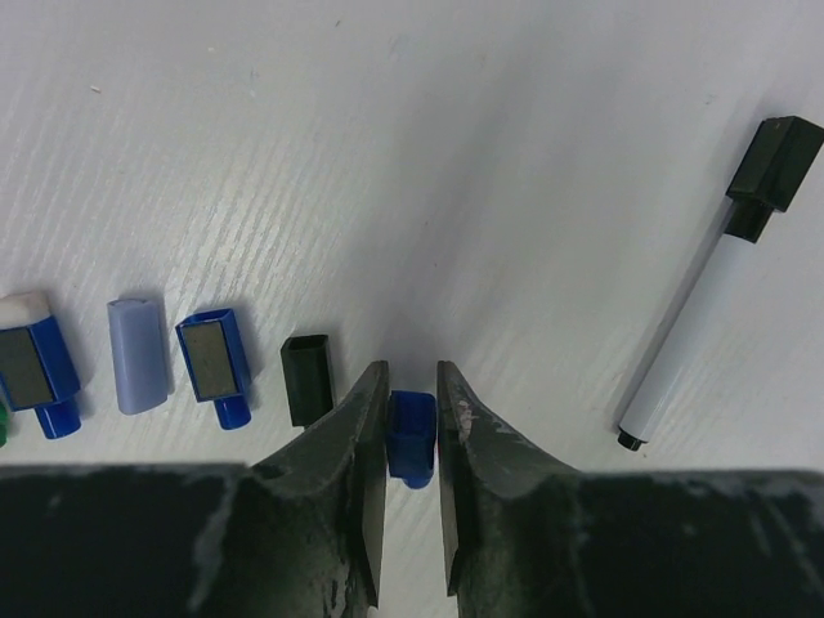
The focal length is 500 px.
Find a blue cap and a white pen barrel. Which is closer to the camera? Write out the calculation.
Blue cap: pixel (210, 334), depth: about 13.0 cm
White pen barrel: pixel (708, 299), depth: about 15.1 cm
Compare the depths: 13.0 < 15.1
Answer: blue cap
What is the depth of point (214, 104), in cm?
12.7
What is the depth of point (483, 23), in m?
0.129
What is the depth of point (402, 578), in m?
0.167
